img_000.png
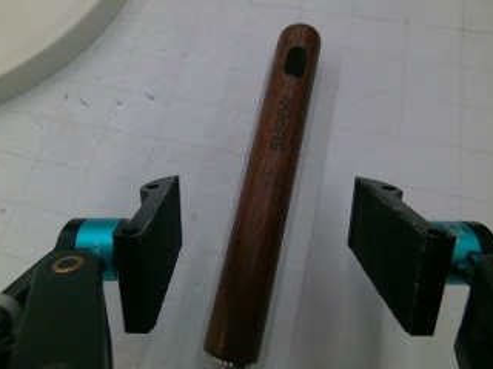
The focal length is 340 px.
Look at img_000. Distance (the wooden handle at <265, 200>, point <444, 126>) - 8 centimeters.
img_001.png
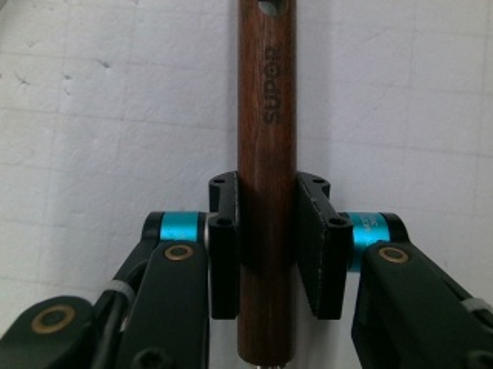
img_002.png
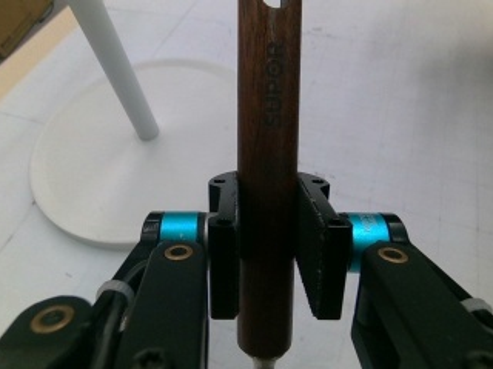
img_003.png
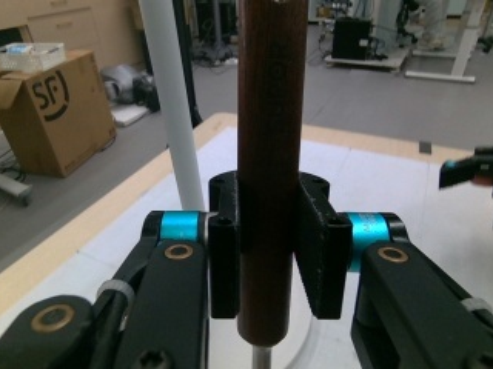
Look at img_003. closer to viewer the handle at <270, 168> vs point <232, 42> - The handle at <270, 168>.
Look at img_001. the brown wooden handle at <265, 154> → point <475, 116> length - 8 centimeters.
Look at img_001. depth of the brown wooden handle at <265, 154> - 9 centimeters.
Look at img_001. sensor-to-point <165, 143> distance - 12 centimeters.
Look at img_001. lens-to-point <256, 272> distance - 9 centimeters.
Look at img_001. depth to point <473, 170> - 11 centimeters.
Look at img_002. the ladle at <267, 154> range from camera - 9 centimeters.
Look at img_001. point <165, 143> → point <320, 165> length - 5 centimeters.
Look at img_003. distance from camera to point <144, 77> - 256 centimeters.
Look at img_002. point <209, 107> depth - 30 centimeters.
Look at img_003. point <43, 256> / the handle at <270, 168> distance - 45 centimeters.
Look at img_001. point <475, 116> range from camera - 11 centimeters.
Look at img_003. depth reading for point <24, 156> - 173 centimeters.
